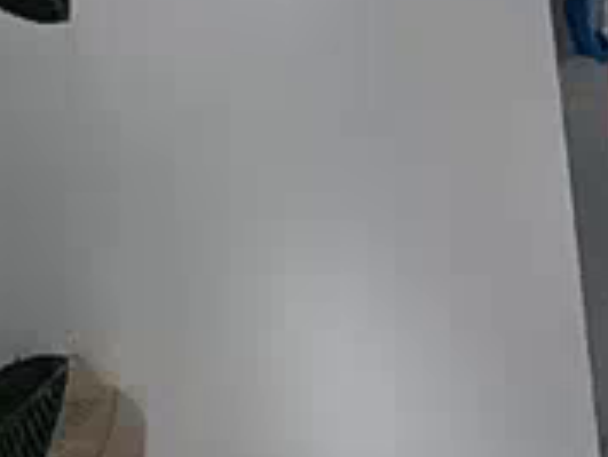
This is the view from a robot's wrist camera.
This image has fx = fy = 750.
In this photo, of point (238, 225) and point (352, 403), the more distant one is point (352, 403).
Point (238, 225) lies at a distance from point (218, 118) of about 5 cm.
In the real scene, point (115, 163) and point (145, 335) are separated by 8 cm, point to point.
